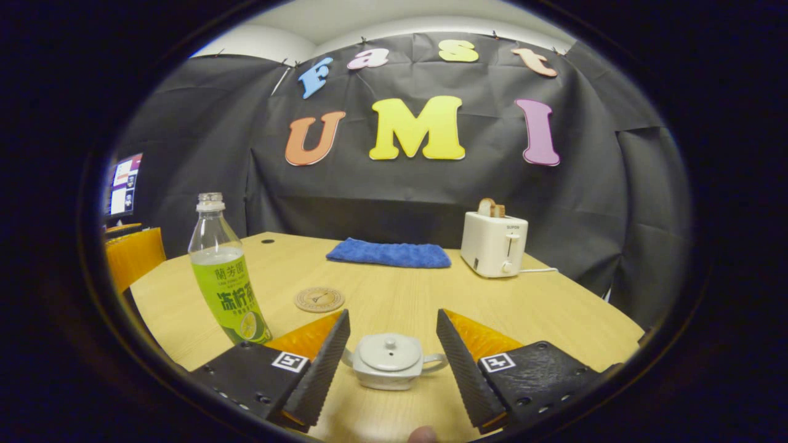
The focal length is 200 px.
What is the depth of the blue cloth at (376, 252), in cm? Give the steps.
Actual span ≈ 35.6 cm
Endpoints: (333, 249), (448, 258)
Span in the image = √((448 - 333)² + (258 - 249)²) = 115 px
Depth = focal length × actual span / span in the image = 200 × 35.6 / 115 = 61.9 cm
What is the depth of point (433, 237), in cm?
70.5
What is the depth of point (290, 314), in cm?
25.5
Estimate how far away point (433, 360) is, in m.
0.131
